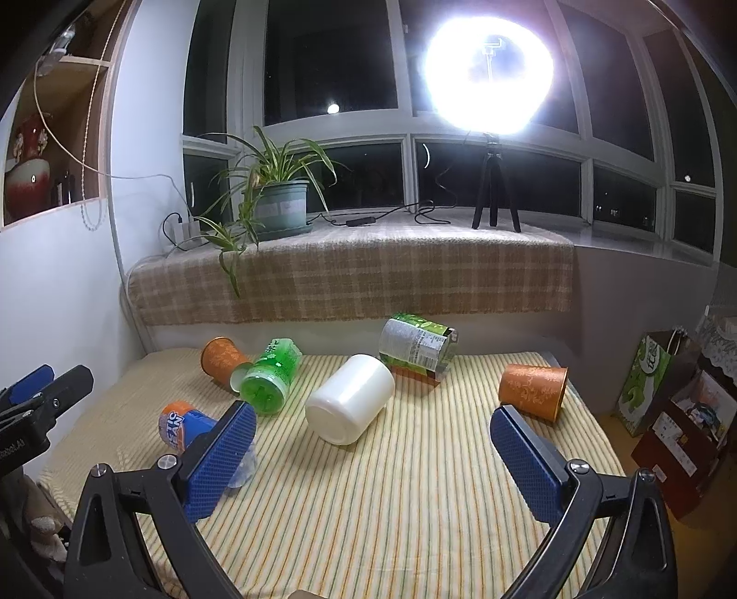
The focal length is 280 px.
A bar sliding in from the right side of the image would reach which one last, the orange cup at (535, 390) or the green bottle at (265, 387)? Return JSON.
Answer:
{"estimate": "the green bottle"}
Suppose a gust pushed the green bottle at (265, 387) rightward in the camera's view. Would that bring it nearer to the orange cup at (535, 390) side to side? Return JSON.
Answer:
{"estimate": "yes"}
